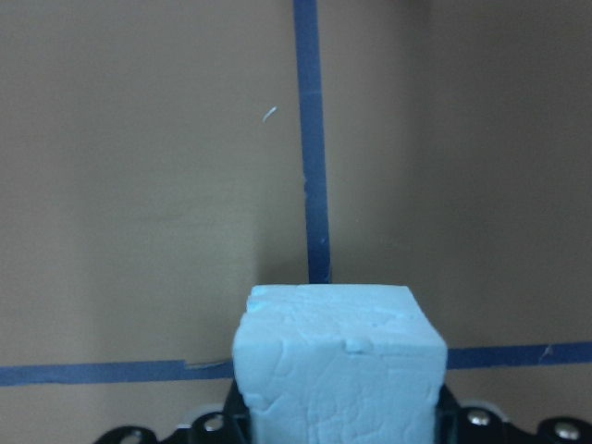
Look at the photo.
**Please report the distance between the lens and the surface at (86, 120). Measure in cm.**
About 18.8cm from the camera.

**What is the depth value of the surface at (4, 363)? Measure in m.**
Approximately 0.202m.

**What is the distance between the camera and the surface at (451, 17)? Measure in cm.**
Maybe 17.8cm.

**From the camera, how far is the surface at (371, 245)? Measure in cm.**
Looks like 19.1cm.

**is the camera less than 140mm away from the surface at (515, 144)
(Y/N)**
N.

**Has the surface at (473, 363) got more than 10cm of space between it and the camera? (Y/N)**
Y.

